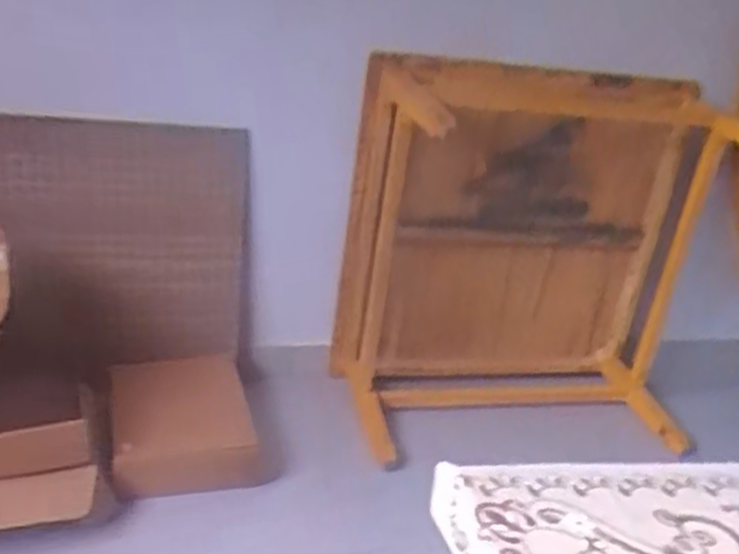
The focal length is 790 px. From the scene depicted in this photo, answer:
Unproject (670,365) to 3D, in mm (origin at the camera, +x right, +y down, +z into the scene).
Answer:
(796, 234, 2062)

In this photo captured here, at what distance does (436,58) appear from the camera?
134.5 cm

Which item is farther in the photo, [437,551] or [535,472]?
[437,551]

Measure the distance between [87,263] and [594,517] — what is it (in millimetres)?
1308

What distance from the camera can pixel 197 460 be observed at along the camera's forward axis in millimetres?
1468

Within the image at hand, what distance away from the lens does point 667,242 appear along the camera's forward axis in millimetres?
1748

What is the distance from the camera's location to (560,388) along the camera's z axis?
184.3cm

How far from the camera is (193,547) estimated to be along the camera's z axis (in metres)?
1.337

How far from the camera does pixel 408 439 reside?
5.941 ft

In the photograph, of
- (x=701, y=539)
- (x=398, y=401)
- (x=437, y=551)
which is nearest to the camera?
(x=701, y=539)

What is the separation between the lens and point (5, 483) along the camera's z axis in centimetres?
126.7

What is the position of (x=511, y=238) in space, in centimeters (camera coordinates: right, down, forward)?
(32.4, -8.9, 179.2)

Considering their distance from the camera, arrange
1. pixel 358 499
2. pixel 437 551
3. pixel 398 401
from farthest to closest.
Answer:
pixel 398 401 > pixel 358 499 > pixel 437 551

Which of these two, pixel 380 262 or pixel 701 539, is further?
pixel 380 262

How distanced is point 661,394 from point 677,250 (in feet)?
1.757

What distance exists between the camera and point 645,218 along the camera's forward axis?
74.88 inches

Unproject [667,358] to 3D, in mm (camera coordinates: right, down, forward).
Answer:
(776, 212, 2033)

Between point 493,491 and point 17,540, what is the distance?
36.83 inches

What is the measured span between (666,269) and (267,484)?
3.322 feet

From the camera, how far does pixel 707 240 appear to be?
1779 mm

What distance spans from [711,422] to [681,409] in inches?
4.06

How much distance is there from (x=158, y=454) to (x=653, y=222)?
4.102ft

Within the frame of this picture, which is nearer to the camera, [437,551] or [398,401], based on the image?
[437,551]
